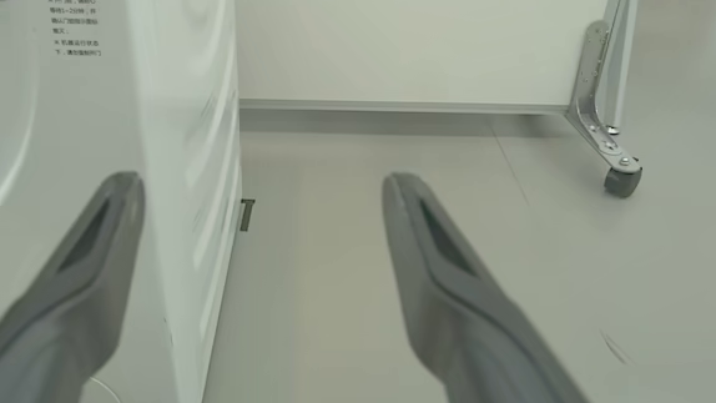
i need the depth for point (50, 199)
Round it. Use a full sentence. From the lens, point (50, 199) is about 0.38 metres away.
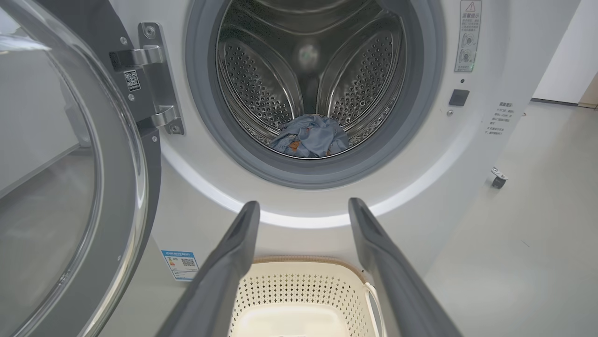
i need the depth for point (148, 83)
Round it. Use a full sentence. From the lens, point (148, 83) is about 0.26 metres away.
